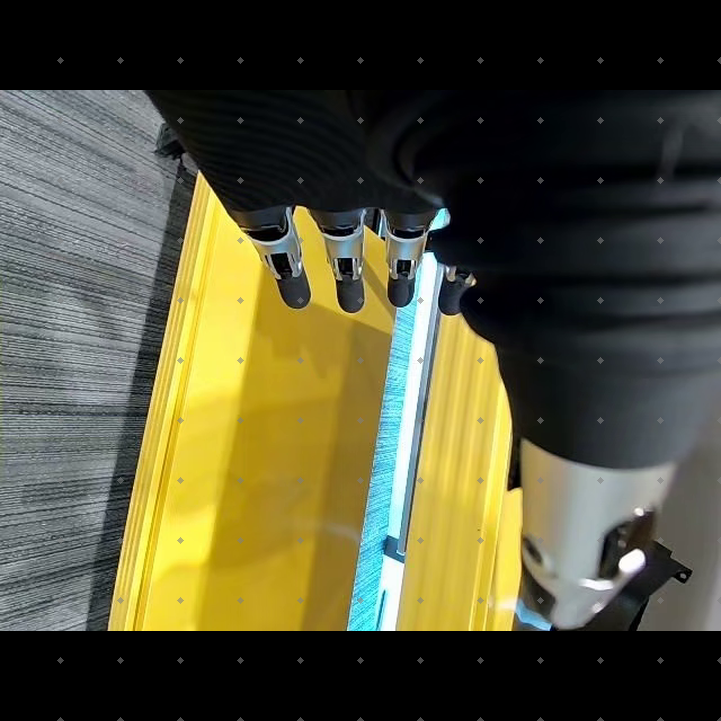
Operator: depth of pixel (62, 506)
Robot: approx. 43.5 cm
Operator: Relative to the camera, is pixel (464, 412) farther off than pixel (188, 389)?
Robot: no
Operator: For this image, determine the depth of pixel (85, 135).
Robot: approx. 42.7 cm
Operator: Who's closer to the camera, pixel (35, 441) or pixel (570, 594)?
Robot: pixel (570, 594)
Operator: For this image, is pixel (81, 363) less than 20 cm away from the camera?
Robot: no
